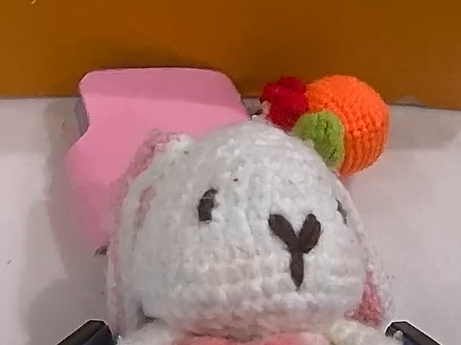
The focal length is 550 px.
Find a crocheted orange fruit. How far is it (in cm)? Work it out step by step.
Location: (346, 97)
Endpoints: (332, 75), (373, 162)
Apparent size = sqrt((373 - 332)**2 + (162 - 75)**2) = 96 px
Real size ~ 3.9 cm
Distance = focal length * real size / apparent size = 550 * 3.9 / 96 = 22.3 cm
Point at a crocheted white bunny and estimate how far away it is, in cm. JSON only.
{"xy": [241, 268], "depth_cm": 10.8}
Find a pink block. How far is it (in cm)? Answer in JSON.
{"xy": [128, 104], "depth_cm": 19.4}
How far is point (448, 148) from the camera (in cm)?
27.4
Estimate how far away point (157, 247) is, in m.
0.116
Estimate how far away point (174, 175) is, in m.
0.123
